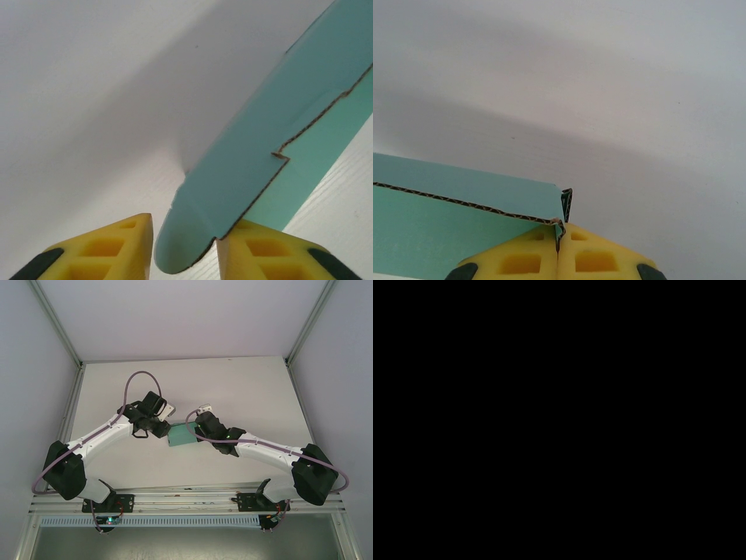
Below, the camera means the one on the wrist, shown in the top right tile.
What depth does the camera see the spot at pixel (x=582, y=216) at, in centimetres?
20.1
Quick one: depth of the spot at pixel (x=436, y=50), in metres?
0.262
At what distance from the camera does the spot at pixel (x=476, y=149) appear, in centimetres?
22.1
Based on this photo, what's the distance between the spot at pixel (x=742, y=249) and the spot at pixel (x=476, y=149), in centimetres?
23.2
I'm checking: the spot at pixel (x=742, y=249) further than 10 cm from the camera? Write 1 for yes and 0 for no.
1
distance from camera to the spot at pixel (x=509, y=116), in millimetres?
234
